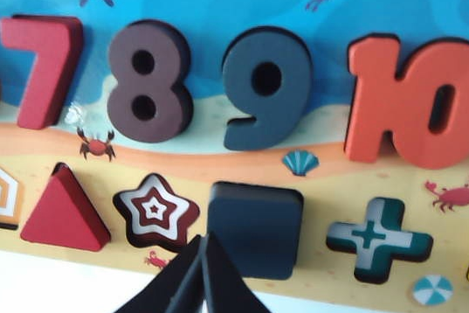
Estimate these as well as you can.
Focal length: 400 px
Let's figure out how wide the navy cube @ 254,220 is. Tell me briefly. Best guess: 3.1 centimeters.
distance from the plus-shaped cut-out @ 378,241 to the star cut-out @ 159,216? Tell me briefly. About 8.1 centimeters.
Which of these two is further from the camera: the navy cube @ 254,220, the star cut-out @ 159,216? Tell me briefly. The star cut-out, by depth.
